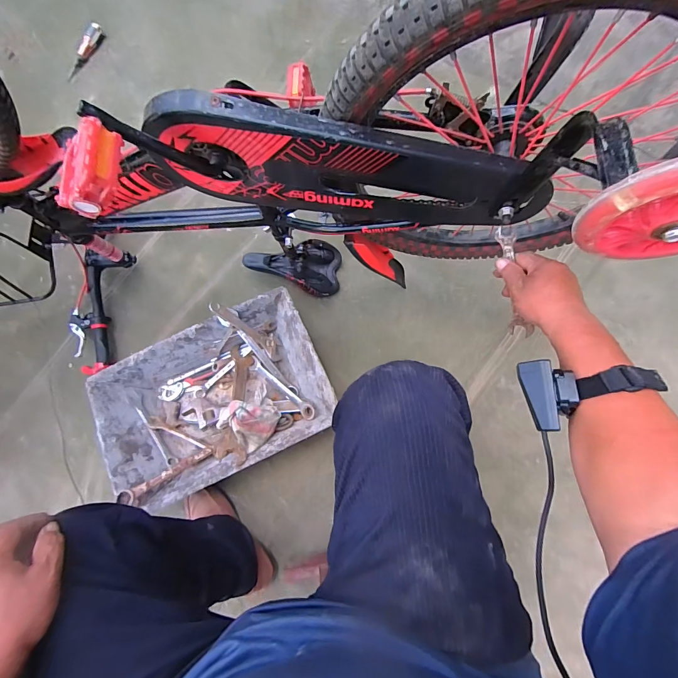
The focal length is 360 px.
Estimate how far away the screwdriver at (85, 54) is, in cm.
106.3
